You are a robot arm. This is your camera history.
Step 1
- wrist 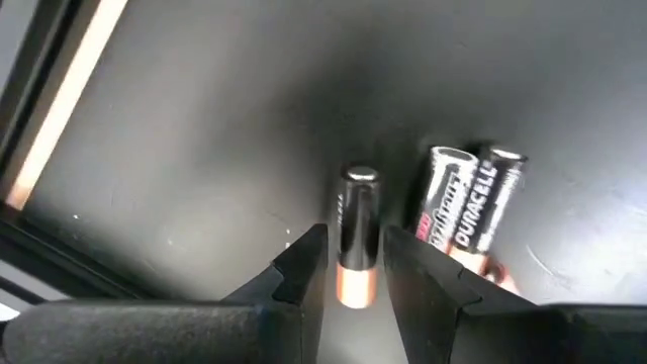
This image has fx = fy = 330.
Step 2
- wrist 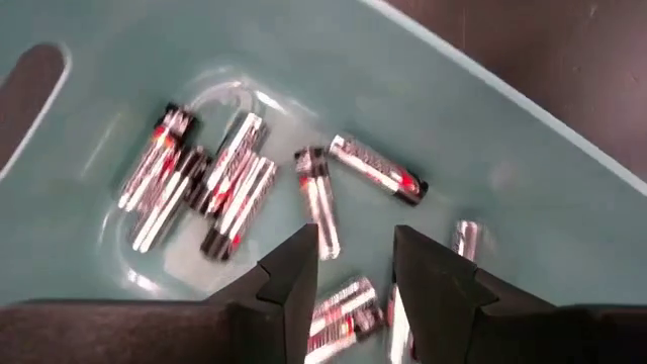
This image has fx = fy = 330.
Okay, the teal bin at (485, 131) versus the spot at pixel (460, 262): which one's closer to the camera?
spot at pixel (460, 262)
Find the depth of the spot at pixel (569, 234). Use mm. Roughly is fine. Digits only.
124
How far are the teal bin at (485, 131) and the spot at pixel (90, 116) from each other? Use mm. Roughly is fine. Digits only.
135
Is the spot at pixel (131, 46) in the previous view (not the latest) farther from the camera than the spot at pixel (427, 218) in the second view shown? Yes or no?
No
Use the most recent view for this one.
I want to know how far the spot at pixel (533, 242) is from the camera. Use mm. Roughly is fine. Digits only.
142
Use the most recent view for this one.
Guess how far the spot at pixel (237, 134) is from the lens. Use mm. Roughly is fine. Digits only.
142
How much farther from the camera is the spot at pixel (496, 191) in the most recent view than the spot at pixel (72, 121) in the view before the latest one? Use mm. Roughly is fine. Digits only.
35
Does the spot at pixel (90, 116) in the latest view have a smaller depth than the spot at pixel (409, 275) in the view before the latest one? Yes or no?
No
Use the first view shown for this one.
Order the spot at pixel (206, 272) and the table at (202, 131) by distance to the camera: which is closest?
table at (202, 131)
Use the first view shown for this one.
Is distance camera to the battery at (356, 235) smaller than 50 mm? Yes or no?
No
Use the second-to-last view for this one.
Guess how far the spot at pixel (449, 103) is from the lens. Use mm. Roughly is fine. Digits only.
99
